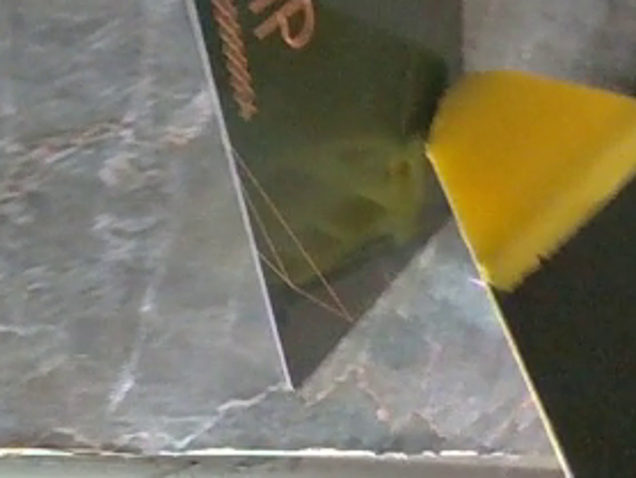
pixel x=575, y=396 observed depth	0.120 m
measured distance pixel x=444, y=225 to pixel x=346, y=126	0.048 m
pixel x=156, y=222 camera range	0.107 m
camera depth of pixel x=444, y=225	0.174 m
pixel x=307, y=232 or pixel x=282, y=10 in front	pixel x=282, y=10
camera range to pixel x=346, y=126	0.133 m
